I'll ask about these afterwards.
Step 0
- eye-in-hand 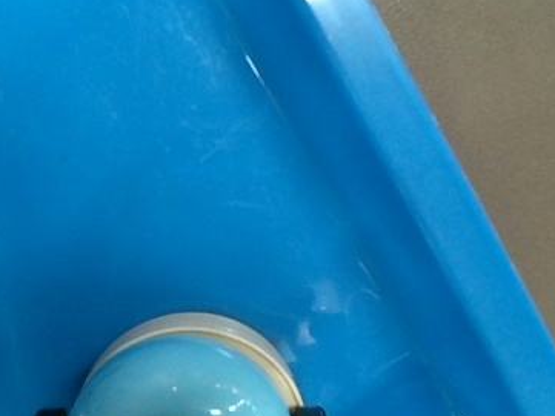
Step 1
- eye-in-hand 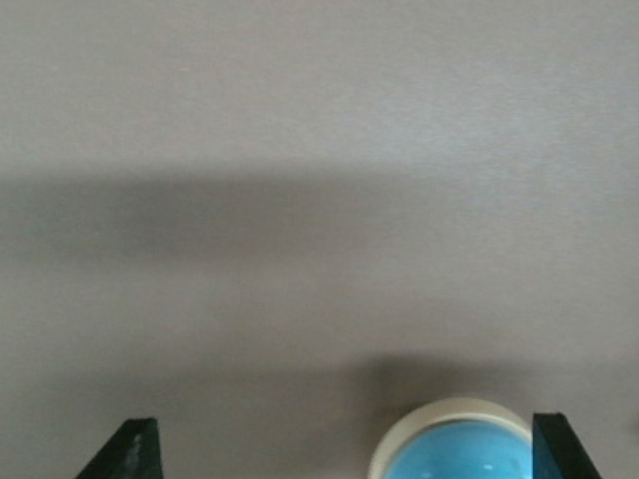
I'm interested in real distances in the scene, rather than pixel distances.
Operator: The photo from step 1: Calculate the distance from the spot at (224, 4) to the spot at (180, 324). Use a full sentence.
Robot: The spot at (224, 4) and the spot at (180, 324) are 4.2 inches apart.
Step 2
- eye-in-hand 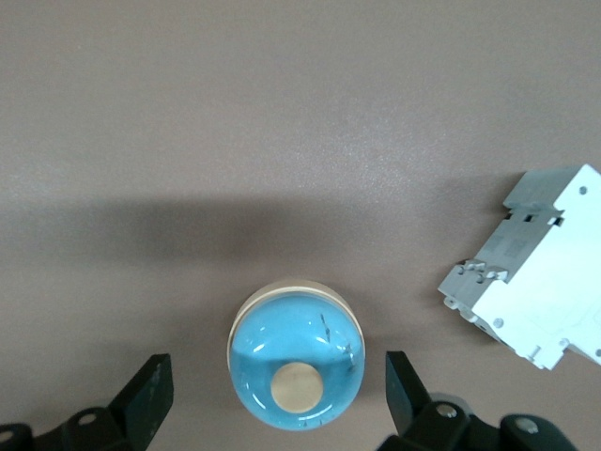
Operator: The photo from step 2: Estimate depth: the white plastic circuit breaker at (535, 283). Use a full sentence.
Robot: The camera depth at the white plastic circuit breaker at (535, 283) is 5.5 inches.
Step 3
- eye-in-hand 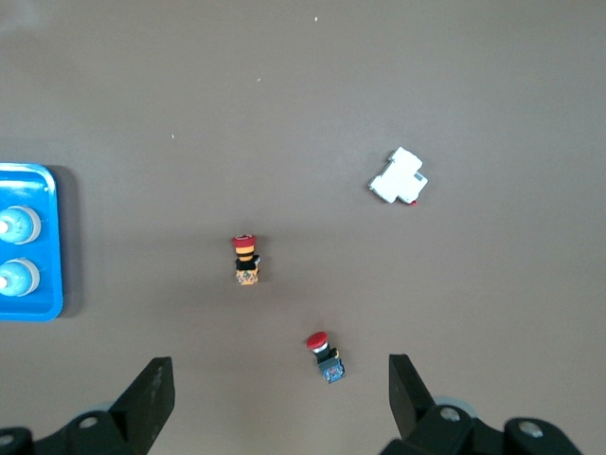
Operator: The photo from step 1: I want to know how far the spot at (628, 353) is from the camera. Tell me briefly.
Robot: The depth of the spot at (628, 353) is 8.2 inches.
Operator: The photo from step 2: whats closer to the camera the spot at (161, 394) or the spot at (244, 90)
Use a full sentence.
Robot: In the depth comparison of the spot at (161, 394) and the spot at (244, 90), the closer one is the spot at (161, 394).
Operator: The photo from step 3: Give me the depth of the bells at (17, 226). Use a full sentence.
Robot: The photo places the bells at (17, 226) at a depth of 23.1 inches.
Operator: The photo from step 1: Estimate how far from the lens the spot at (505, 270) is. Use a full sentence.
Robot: Relative to the camera, the spot at (505, 270) sits at a depth of 8.2 inches.
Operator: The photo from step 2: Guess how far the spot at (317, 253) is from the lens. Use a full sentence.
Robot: The distance from the camera to the spot at (317, 253) is 6.7 inches.
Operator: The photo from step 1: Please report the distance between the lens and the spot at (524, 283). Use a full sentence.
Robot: Seen from the camera, the spot at (524, 283) lies at a depth of 8.2 inches.
